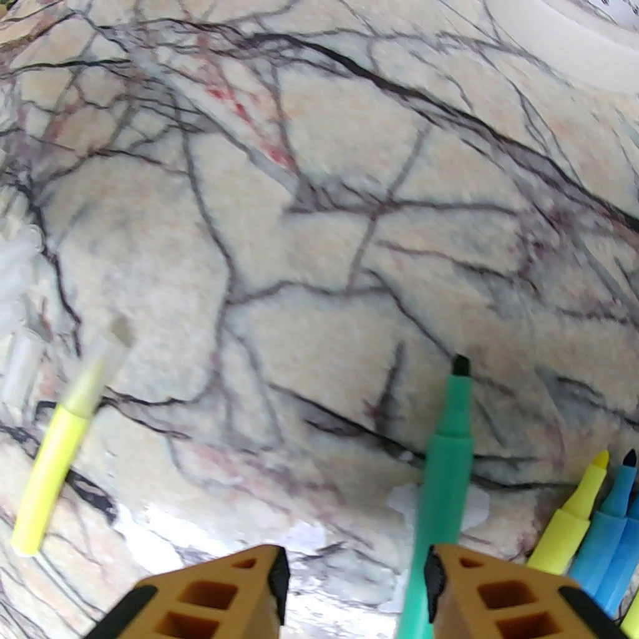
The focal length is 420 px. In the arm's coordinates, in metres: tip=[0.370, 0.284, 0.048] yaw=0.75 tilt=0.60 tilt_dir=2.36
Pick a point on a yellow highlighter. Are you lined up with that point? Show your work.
Yellow highlighter: pixel (73, 414)
Spot straight below the gripper: (371, 483)
Error right in the picture ≈ -0.115 m
Error up in the picture ≈ 0.019 m
Picture right, in the arm's axes = (cos(yaw), sin(yaw)) = (cos(0.75), sin(0.75)) = (0.732, 0.682)
Picture up, in the arm's axes = (-sin(yaw), cos(yaw)) = (-0.682, 0.732)
Move = error right × picture right + error up × picture up = -0.115 × (0.732, 0.682) + 0.019 × (-0.682, 0.732) = (-0.097, -0.065) m
Goal = tip + move = (0.370, 0.284) + (-0.097, -0.065) = (0.273, 0.219) m
Distance to move = √((-0.097)² + (-0.065)²) = 0.117 m
Lined up (within 0.02 m)? 0.117 ≥ 0.02, so no
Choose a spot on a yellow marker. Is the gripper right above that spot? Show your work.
Yellow marker: pixel (566, 529)
Spot straight below the gripper: (371, 483)
Error right in the picture ≈ 0.070 m
Error up in the picture ≈ -0.020 m
Picture right, in the arm's axes = (cos(yaw), sin(yaw)) = (cos(0.75), sin(0.75)) = (0.732, 0.682)
Picture up, in the arm's axes = (-sin(yaw), cos(yaw)) = (-0.682, 0.732)
Move = error right × picture right + error up × picture up = 0.070 × (0.732, 0.682) + (-0.020) × (-0.682, 0.732) = (0.065, 0.033) m
Goal = tip + move = (0.370, 0.284) + (0.065, 0.033) = (0.435, 0.317) m
Distance to move = √(0.065² + 0.033²) = 0.073 m
Lined up (within 0.02 m)? 0.073 ≥ 0.02, so no
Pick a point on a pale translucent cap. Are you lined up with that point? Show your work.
Pale translucent cap: pixel (103, 358)
Spot straight below the gripper: (371, 483)
Error right in the picture ≈ -0.103 m
Error up in the picture ≈ 0.042 m
Picture right, in the arm's axes = (cos(yaw), sin(yaw)) = (cos(0.75), sin(0.75)) = (0.732, 0.682)
Picture up, in the arm's axes = (-sin(yaw), cos(yaw)) = (-0.682, 0.732)
Move = error right × picture right + error up × picture up = -0.103 × (0.732, 0.682) + 0.042 × (-0.682, 0.732) = (-0.104, -0.040) m
Goal = tip + move = (0.370, 0.284) + (-0.104, -0.040) = (0.266, 0.244) m
Distance to move = √((-0.104)² + (-0.040)²) = 0.111 m
Lined up (within 0.02 m)? 0.111 ≥ 0.02, so no
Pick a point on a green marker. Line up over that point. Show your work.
Green marker: pixel (450, 449)
Spot straight below the gripper: (371, 483)
Error right in the picture ≈ 0.025 m
Error up in the picture ≈ 0.014 m
Picture right, in the arm's axes = (cos(yaw), sin(yaw)) = (cos(0.75), sin(0.75)) = (0.732, 0.682)
Picture up, in the arm's axes = (-sin(yaw), cos(yaw)) = (-0.682, 0.732)
Move = error right × picture right + error up × picture up = 0.025 × (0.732, 0.682) + 0.014 × (-0.682, 0.732) = (0.009, 0.027) m
Goal = tip + move = (0.370, 0.284) + (0.009, 0.027) = (0.379, 0.311) m
Distance to move = √(0.009² + 0.027²) = 0.028 m
Lined up before moving (within 0.02 m)? 0.028 ≥ 0.02, so no
